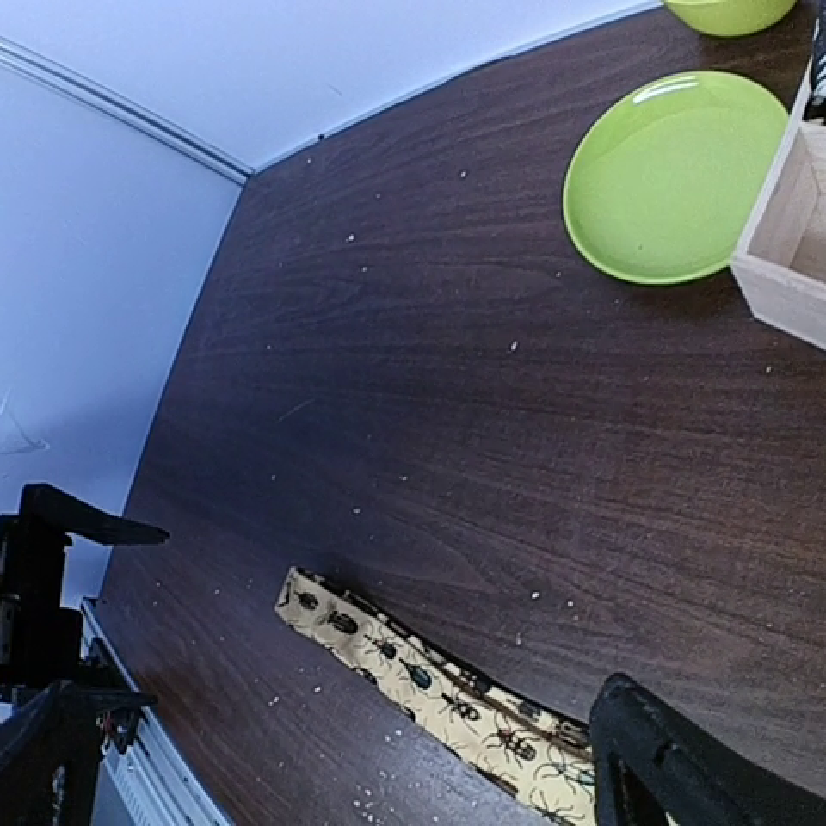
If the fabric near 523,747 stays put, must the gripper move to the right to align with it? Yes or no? Yes
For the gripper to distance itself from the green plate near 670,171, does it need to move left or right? left
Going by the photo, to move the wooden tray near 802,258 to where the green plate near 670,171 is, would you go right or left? left
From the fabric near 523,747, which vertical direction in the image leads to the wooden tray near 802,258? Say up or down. up
